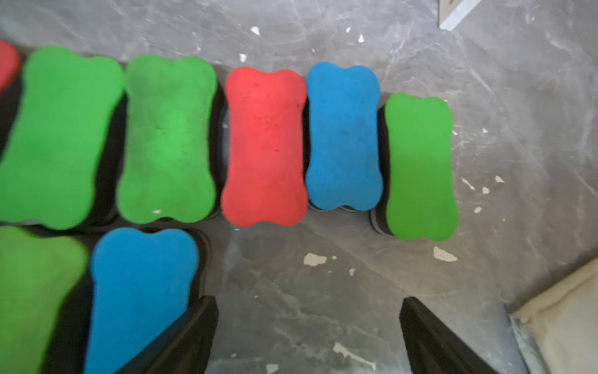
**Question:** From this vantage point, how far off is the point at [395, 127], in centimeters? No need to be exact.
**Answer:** I'd say 11 cm.

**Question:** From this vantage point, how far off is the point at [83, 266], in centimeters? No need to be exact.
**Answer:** I'd say 8 cm.

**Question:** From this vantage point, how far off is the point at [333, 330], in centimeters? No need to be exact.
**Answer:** I'd say 11 cm.

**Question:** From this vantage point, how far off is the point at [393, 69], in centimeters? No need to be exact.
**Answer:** I'd say 13 cm.

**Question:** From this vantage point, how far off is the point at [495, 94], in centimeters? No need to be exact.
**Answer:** I'd say 14 cm.

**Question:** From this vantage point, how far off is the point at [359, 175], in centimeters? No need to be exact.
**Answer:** I'd say 10 cm.

